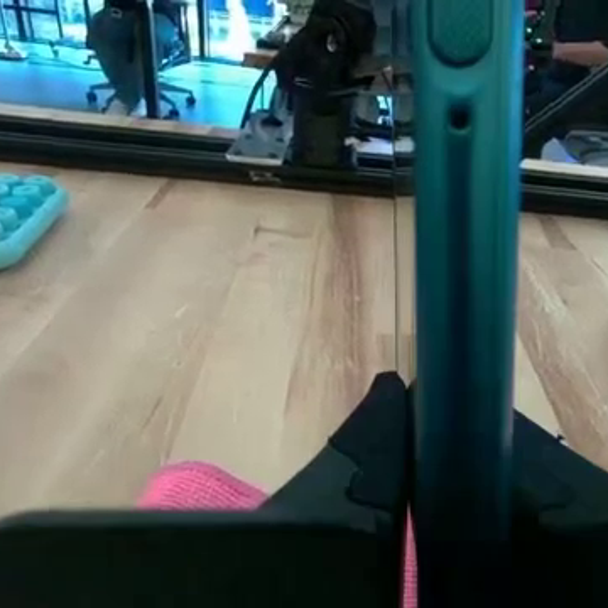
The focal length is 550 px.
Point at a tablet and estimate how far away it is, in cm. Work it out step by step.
Pixel: (465, 254)
Opposite edges: (418, 304), (515, 304)
Apparent size = 515 - 418 = 97 px
Actual size ≈ 1.1 cm
Distance from the camera = focal length × actual size / apparent size = 550 × 1.1 / 97 = 6.2 cm
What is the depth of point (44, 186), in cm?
37.9
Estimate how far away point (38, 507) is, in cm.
19.9
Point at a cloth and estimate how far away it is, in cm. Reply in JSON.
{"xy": [201, 490], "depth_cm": 18.8}
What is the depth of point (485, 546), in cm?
6.5
